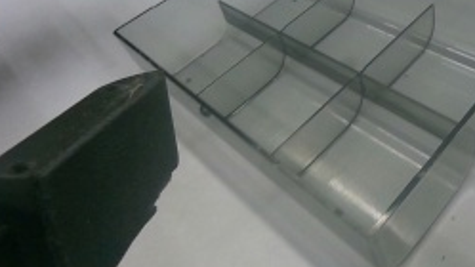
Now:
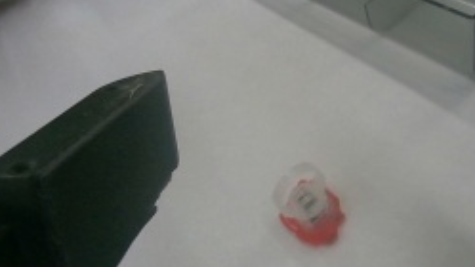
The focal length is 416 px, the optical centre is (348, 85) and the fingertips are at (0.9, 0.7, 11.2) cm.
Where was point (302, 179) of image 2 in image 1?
out of view
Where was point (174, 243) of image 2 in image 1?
out of view
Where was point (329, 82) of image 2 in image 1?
[222, 253]
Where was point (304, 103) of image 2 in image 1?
out of view
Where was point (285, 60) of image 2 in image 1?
[177, 213]
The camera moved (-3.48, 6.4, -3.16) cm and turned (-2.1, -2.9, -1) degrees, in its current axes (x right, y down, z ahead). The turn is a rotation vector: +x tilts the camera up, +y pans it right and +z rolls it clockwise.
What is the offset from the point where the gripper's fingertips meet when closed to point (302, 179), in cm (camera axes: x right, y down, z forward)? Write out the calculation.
Match in image 1: out of view, so can't triangulate
Estimated depth ~ 16.9 cm
Right of the camera = (x - centre x) * depth / focal length = (302 - 348) * 16.9 / 416 = -1.9 cm
Down from the camera = (y - centre y) * depth / focal length = (179 - 85) * 16.9 / 416 = 3.8 cm
From the fingertips = (right, down, depth) - fingertips = (-1.9, 3.8, 16.9) - (0.9, 0.7, 11.2) = (-2.8, 3.1, 5.7) cm
Between the fingers? no
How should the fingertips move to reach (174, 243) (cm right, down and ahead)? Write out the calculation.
Match in image 1: out of view, so can't triangulate
Estimated depth ~ 16.8 cm
Right of the camera = (x - centre x) * depth / focal length = (174 - 348) * 16.8 / 416 = -7.0 cm
Down from the camera = (y - centre y) * depth / focal length = (243 - 85) * 16.8 / 416 = 6.4 cm
From the fingertips = (right, down, depth) - fingertips = (-7.0, 6.4, 16.8) - (0.9, 0.7, 11.2) = (-7.9, 5.7, 5.6) cm
Between the fingers? no
